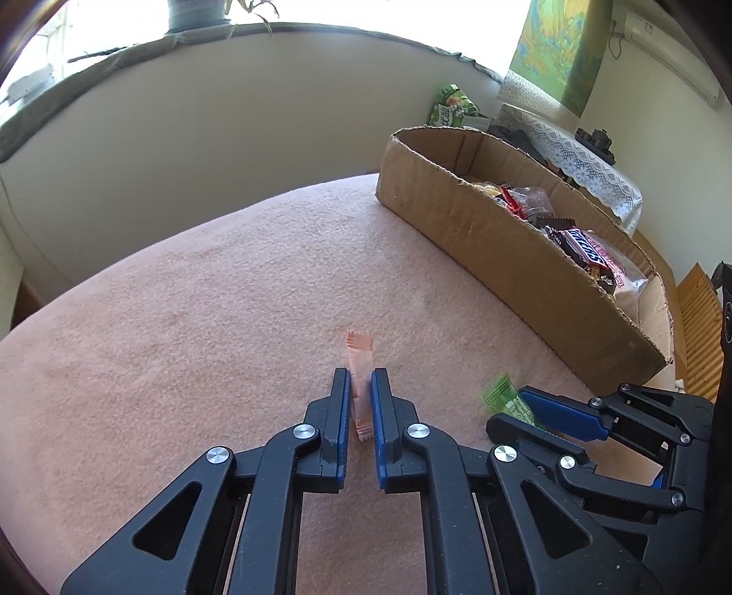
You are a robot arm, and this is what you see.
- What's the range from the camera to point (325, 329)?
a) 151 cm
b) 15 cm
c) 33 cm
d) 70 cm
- b
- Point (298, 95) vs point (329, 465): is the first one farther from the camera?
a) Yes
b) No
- a
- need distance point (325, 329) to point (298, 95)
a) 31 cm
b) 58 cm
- b
